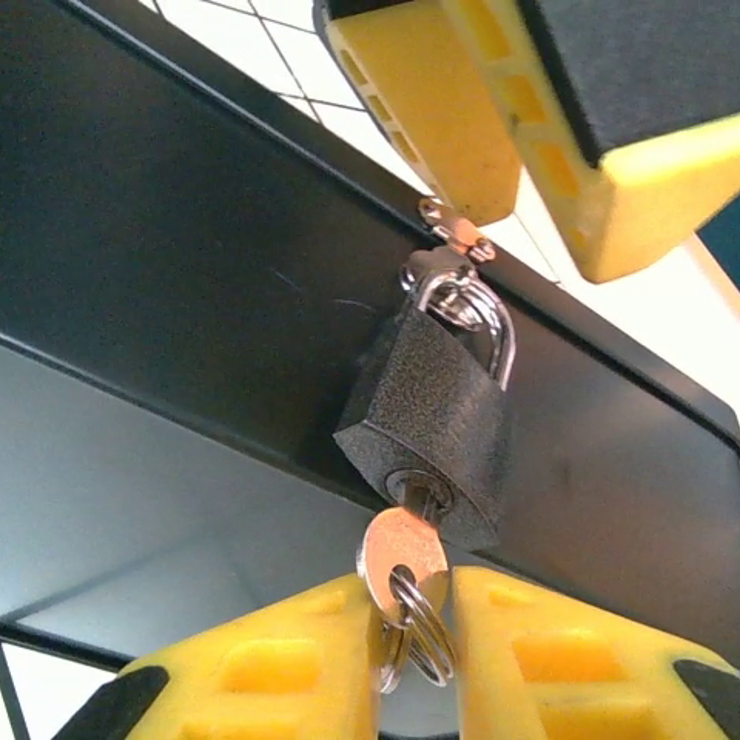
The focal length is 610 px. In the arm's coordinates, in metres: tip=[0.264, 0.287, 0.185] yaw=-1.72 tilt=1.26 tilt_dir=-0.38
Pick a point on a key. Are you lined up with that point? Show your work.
Key: pixel (403, 552)
Where the gripper would land, going straight down: (415, 601)
Error right in the picture ≈ -0.007 m
Error up in the picture ≈ 0.003 m
Picture right, in the arm's axes = (cos(yaw), sin(yaw)) = (cos(-1.72), sin(-1.72)) = (-0.149, -0.989)
Picture up, in the arm's axes = (-sin(yaw), cos(yaw)) = (0.989, -0.149)
Move = error right · picture right + error up · picture up = -0.007 · (-0.149, -0.989) + 0.003 · (0.989, -0.149) = (0.004, 0.006) m
New position = tip + move = (0.264, 0.287) + (0.004, 0.006) = (0.268, 0.293) m
Distance to move = √(0.004² + 0.006²) = 0.007 m
Lined up (within 0.02 m)? 0.007 < 0.02, so yes
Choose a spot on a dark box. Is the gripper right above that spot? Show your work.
Dark box: pixel (141, 232)
Where the gripper would land, going straight down: (415, 601)
Error right in the picture ≈ -0.056 m
Error up in the picture ≈ 0.048 m
Picture right, in the arm's axes = (cos(yaw), sin(yaw)) = (cos(-1.72), sin(-1.72)) = (-0.149, -0.989)
Picture up, in the arm's axes = (-sin(yaw), cos(yaw)) = (0.989, -0.149)
Move = error right · picture right + error up · picture up = -0.056 · (-0.149, -0.989) + 0.048 · (0.989, -0.149) = (0.056, 0.048) m
New position = tip + move = (0.264, 0.287) + (0.056, 0.048) = (0.320, 0.335) m
Distance to move = √(0.056² + 0.048²) = 0.074 m
Lined up (within 0.02 m)? 0.074 ≥ 0.02, so no
